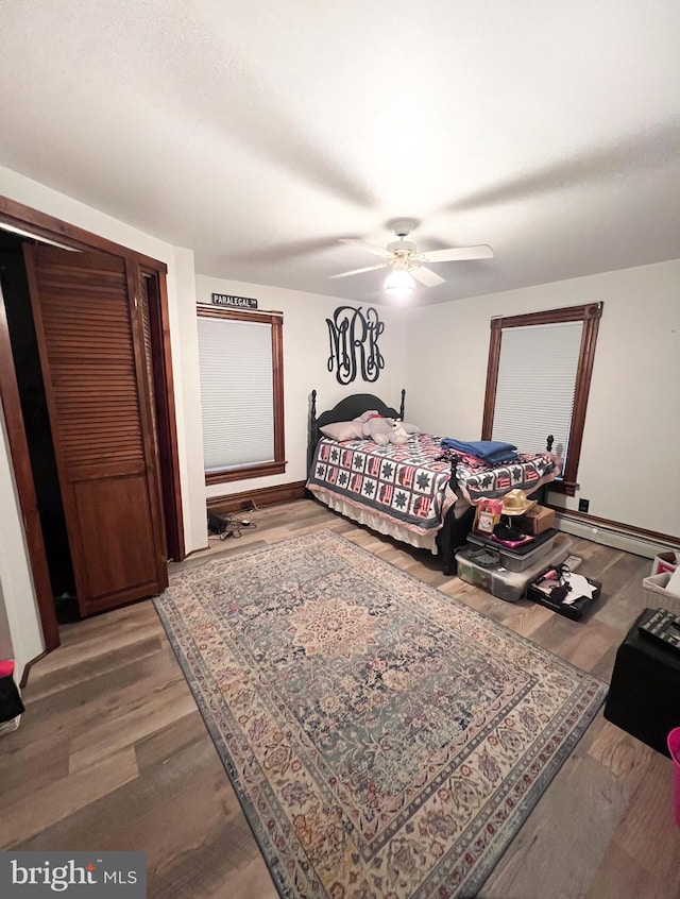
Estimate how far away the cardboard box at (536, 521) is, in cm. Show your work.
Edge pixels: (513, 521), (555, 520)
Actual size ≈ 31.7 cm
Size in pixels = sqrt((555 - 513)^2 + (521 - 520)^2) = 42 px
Focal length ≈ 360 px
Distance from the camera = focal length * actual size / size in pixels = 360 * 31.7 / 42 = 271.7 cm
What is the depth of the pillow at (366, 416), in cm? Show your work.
Edge pixels: (354, 419), (379, 412)
Actual size ≈ 33.3 cm
Size in pixels = sqrt((379 - 354)^2 + (419 - 412)^2) = 26 px
Distance from the camera = focal length * actual size / size in pixels = 360 * 33.3 / 26 = 461.1 cm
